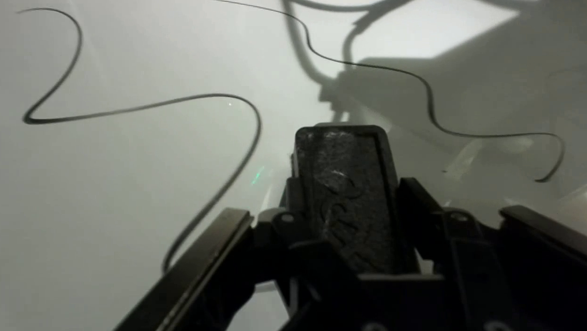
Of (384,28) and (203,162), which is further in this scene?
(384,28)

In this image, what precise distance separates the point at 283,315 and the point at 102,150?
14.3 centimetres

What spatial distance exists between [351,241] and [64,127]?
187 mm

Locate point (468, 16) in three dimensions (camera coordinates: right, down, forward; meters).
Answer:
(0.161, -0.138, 0.318)

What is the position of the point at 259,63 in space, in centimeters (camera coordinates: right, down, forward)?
(-2.5, -7.7, 25.9)

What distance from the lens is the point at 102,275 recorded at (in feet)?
0.556

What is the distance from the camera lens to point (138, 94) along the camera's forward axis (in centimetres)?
23.2

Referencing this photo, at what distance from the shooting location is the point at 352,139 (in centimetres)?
17.5

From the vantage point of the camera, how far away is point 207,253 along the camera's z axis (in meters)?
0.101

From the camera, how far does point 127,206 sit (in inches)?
7.47

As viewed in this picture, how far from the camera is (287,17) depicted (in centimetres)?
29.2

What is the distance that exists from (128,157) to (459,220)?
180 mm

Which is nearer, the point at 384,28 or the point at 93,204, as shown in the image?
the point at 93,204

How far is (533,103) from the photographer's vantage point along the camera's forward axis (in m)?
0.264

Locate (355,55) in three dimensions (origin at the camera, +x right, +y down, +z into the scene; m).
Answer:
(0.050, -0.088, 0.275)

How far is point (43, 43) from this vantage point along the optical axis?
0.250 m

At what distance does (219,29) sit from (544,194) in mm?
260

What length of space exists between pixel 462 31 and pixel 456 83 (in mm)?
69

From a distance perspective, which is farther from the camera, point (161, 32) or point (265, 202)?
point (161, 32)

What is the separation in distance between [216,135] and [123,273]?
3.73 inches

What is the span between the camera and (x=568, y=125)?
254 mm
